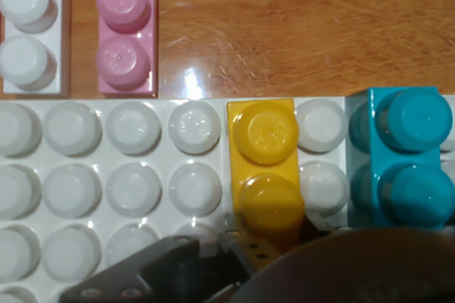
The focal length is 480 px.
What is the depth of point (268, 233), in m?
0.181
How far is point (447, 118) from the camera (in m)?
0.200
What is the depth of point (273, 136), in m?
0.189
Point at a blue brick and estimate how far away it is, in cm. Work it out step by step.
Location: (403, 192)
Edge pixels: (347, 158), (439, 157)
Apparent size = sqrt((439 - 347)**2 + (158 - 157)**2) = 92 px
Real size ~ 4.2 cm
Depth = focal length * real size / apparent size = 480 * 4.2 / 92 = 21.9 cm
